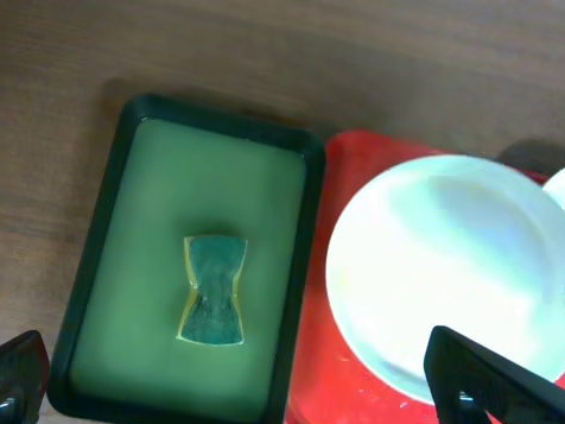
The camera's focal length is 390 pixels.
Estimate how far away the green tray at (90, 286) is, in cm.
33.9
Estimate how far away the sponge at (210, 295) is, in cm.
31.9
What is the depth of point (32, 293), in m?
0.33
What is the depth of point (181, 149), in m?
0.37
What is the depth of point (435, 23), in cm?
44.6
